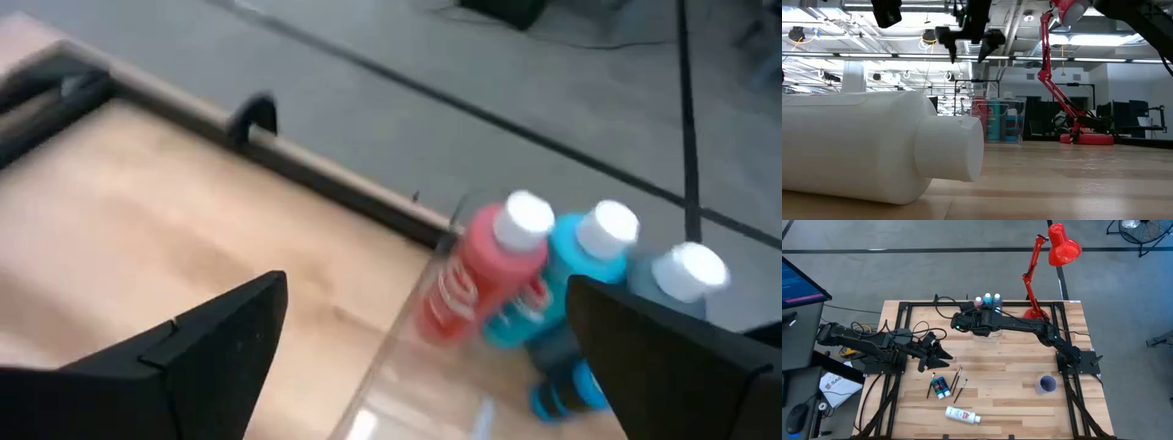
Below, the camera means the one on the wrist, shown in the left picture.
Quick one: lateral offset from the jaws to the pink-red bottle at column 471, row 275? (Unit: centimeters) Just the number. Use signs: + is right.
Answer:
+4.0
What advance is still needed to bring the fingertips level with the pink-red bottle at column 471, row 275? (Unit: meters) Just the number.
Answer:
0.126
